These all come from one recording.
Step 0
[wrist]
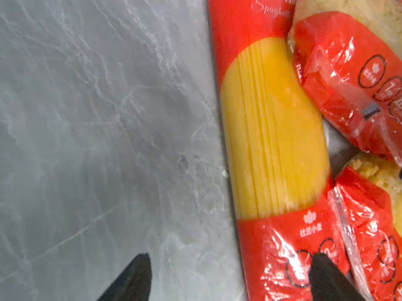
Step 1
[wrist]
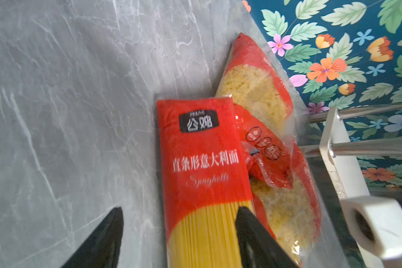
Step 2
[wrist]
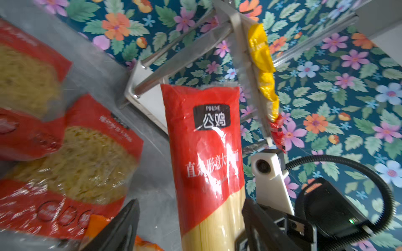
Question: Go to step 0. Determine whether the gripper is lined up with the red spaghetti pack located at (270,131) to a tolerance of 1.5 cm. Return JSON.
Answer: {"estimate": false}

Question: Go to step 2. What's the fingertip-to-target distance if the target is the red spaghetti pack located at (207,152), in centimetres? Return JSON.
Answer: {"estimate_cm": 4}

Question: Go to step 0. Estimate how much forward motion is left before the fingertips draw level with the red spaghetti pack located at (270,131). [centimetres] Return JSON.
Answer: {"estimate_cm": 8}

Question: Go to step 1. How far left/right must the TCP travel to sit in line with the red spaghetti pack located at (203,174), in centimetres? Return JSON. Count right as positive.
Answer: {"right_cm": 2}

